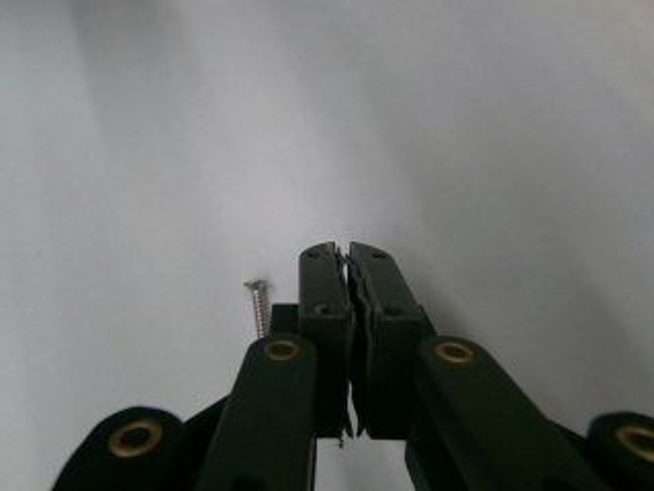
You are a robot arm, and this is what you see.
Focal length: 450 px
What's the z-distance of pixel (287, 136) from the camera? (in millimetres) Around 149 millimetres.
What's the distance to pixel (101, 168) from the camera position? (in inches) Around 6.0 inches.
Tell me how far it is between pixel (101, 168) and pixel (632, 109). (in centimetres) Around 17.4 centimetres.
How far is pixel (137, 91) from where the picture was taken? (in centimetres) Around 16.2 centimetres.
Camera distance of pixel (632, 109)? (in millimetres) Around 141 millimetres.
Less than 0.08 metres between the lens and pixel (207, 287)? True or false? False.
